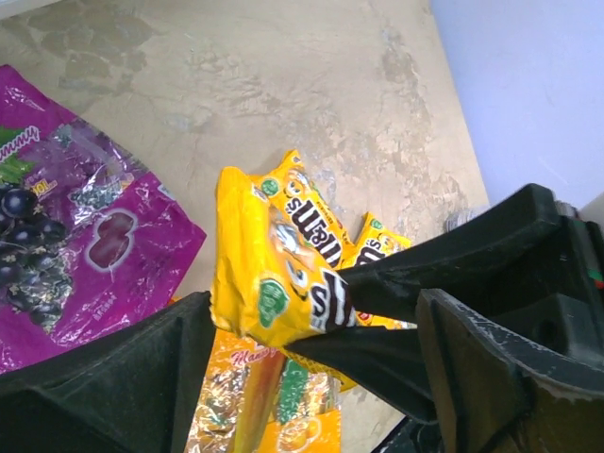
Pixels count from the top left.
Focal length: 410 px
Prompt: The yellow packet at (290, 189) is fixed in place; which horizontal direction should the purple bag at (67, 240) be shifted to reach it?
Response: right

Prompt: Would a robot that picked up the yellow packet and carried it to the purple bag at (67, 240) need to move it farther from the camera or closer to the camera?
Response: closer

